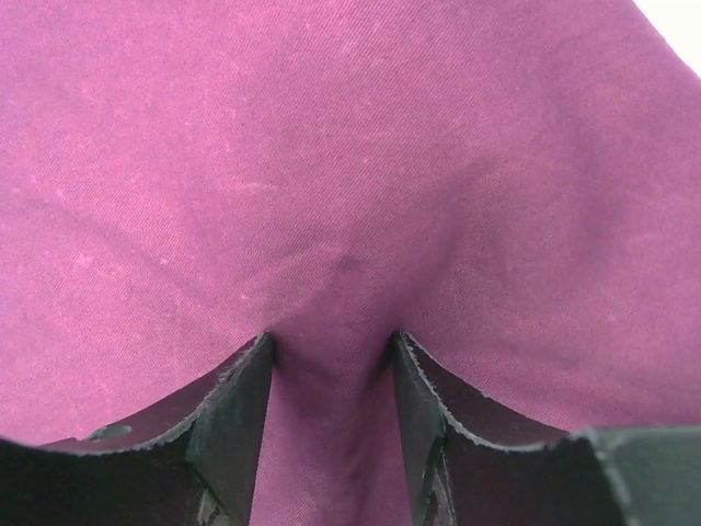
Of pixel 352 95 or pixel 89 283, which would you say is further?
pixel 89 283

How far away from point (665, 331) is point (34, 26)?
0.24 metres

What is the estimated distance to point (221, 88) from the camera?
5.66 inches

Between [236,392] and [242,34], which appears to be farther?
[242,34]

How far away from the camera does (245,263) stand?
149 mm

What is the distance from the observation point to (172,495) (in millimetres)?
62

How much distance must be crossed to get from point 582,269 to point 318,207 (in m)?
0.10

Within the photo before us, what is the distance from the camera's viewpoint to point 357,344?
0.15 meters

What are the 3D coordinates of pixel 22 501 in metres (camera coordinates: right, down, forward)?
(-0.030, 0.021, 0.039)

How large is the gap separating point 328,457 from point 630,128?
0.510 feet

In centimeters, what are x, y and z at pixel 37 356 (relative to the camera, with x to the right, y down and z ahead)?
(-12.2, 3.4, 16.1)

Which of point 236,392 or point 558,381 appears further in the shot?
point 558,381

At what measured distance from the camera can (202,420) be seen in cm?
7.7

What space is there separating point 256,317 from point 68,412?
0.08 m

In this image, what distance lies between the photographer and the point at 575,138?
0.14 m

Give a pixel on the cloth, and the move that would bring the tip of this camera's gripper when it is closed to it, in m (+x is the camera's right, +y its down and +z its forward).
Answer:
(351, 164), offset (0.006, -0.057, -0.010)

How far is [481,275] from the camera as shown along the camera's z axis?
0.15m

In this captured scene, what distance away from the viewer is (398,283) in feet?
0.47
